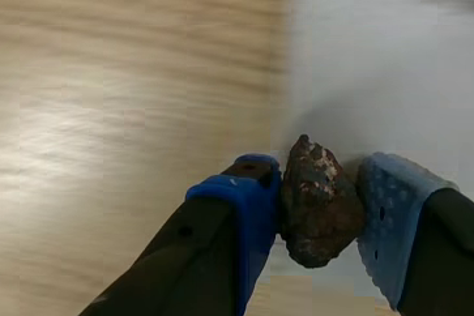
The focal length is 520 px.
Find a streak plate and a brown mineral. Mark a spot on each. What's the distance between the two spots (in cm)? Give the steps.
Streak plate: pixel (427, 80), depth ≈ 10.5 cm
Brown mineral: pixel (316, 203), depth ≈ 12.6 cm
Difference in the image plane ≈ 3.3 cm
Depth difference = 12.6 - 10.5 = 2.1 cm
Distance = √(difference in the image plane² + depth difference²) = √(3.3² + 2.1²) = 3.9 cm
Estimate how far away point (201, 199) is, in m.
0.111
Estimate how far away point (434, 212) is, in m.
0.105
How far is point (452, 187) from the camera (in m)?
0.112
